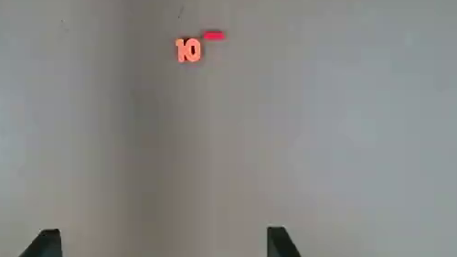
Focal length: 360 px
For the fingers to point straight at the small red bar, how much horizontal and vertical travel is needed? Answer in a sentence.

Shift 5 centimetres right and 12 centimetres up.

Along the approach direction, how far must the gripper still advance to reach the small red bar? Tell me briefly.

Estimated 43 centimetres.

